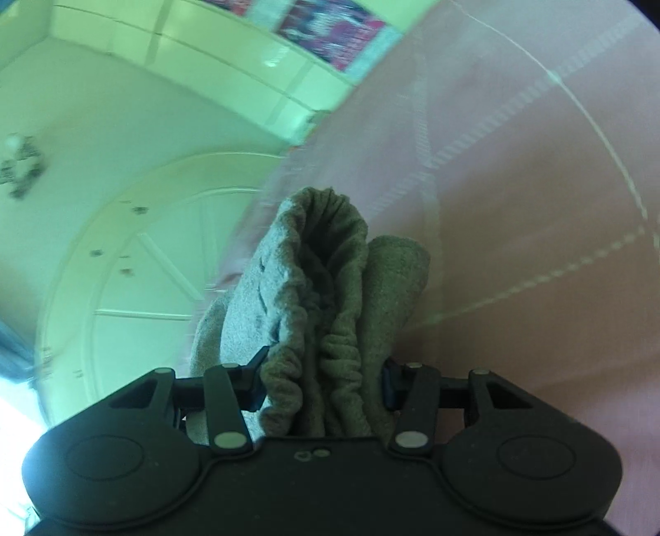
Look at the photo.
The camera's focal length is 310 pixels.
Along the viewing direction, how far away is the surface at (474, 205)?
[A] 11.1 cm
[B] 3.5 cm
[C] 6.2 cm
[D] 19.8 cm
-> [D] 19.8 cm
Along the viewing direction, how far away is the surface at (169, 250)?
[A] 216.6 cm
[B] 116.6 cm
-> [B] 116.6 cm
Along the viewing direction, how far away is the surface at (425, 26)?
[A] 56.3 cm
[B] 162.7 cm
[C] 276.5 cm
[D] 95.7 cm
-> [A] 56.3 cm
Along the viewing direction, how far away is the surface at (550, 245)?
[A] 6.7 cm
[B] 13.2 cm
-> [B] 13.2 cm
Along the viewing direction, how far away is the surface at (531, 188)?
[A] 28.5 cm
[B] 8.5 cm
[C] 15.5 cm
-> [C] 15.5 cm
Along the viewing direction, how far away is the surface at (390, 131)?
[A] 86.3 cm
[B] 40.7 cm
[C] 9.0 cm
[D] 19.2 cm
-> [B] 40.7 cm
What is the distance between the camera and the surface at (403, 299)?
[A] 13.6 cm
[B] 19.1 cm
-> [A] 13.6 cm
Checking: how far is the surface at (390, 131) from the surface at (403, 299)?
[A] 73.0 cm
[B] 147.8 cm
[C] 36.0 cm
[D] 17.8 cm
-> [C] 36.0 cm
